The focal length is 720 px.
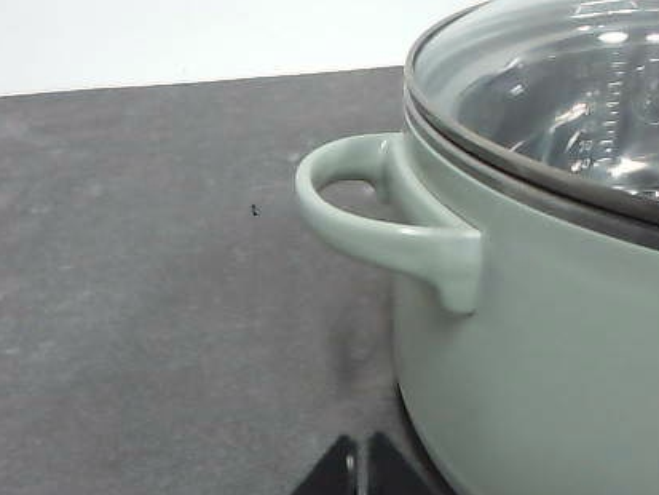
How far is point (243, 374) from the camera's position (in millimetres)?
334

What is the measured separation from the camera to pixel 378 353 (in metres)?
0.338

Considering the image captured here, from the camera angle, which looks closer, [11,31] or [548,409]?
[548,409]

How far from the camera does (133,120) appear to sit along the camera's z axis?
645 millimetres

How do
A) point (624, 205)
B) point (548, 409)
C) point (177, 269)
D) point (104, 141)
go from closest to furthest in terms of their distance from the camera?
point (624, 205)
point (548, 409)
point (177, 269)
point (104, 141)

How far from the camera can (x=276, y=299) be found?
0.385 metres

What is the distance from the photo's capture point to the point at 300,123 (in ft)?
2.003

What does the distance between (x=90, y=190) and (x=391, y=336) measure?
0.273 metres

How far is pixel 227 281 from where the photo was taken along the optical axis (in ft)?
1.324

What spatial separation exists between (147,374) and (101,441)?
0.043 meters

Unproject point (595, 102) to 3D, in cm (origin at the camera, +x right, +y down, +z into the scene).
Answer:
(11.8, -6.4, 31.9)

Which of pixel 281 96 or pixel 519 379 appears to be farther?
pixel 281 96

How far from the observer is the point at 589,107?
0.318 m

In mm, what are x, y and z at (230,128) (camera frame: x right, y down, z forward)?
(-82, -99, 613)

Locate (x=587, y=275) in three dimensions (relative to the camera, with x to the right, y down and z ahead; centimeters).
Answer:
(5.7, 0.6, 15.7)

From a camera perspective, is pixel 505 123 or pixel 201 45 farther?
pixel 201 45

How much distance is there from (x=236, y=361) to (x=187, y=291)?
7.2 cm

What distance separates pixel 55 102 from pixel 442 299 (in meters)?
0.603

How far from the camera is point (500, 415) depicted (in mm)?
198

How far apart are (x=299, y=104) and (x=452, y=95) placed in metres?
0.418

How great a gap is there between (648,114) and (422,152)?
17.6 cm

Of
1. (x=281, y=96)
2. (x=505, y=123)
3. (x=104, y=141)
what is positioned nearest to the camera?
(x=505, y=123)

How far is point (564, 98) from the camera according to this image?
0.310 metres
